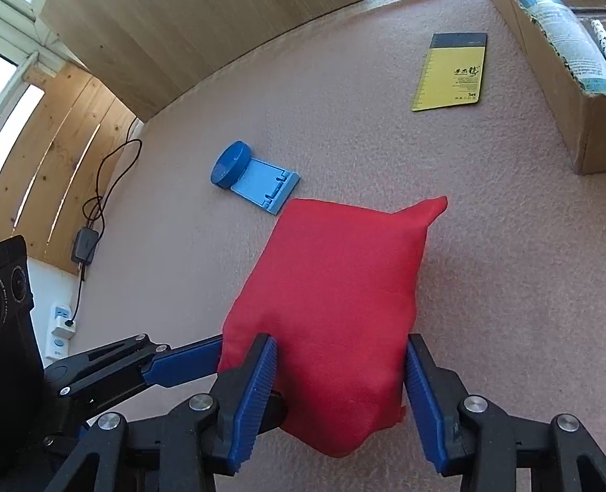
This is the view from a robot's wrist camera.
Operator: Okay, pixel [275, 187] versus pixel [259, 4]: which one's closer to the camera?
Robot: Pixel [275, 187].
Operator: What's the camera's distance to pixel [457, 34]?
Robot: 8.3 inches.
Operator: Tell me the distance from the viewpoint to pixel [514, 130].
Robot: 6.2 inches.
Operator: By how much does the camera's distance to pixel [94, 148] exceed its distance to pixel [312, 77]?
Robot: 12.9 inches.
Operator: need distance pixel [457, 34] to pixel [312, 77]
Robot: 6.0 inches.
